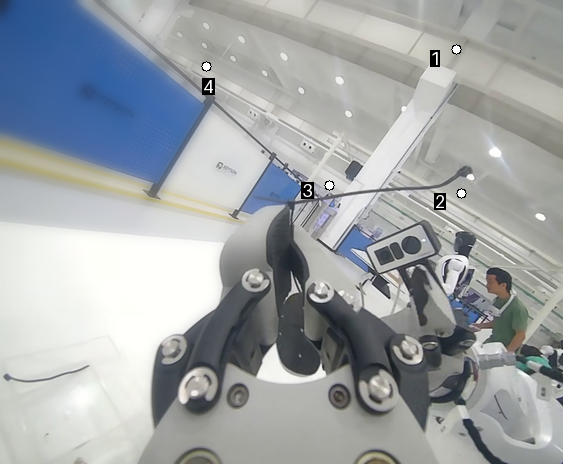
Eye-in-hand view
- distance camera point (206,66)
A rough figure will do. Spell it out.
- Six hundred twenty-four centimetres.
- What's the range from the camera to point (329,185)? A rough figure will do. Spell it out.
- Six hundred twenty-seven centimetres.
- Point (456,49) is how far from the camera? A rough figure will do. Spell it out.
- Three hundred thirty-four centimetres.
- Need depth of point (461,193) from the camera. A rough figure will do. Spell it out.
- Five hundred forty-three centimetres.
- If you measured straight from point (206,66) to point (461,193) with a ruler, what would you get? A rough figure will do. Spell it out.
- Seven hundred nineteen centimetres.
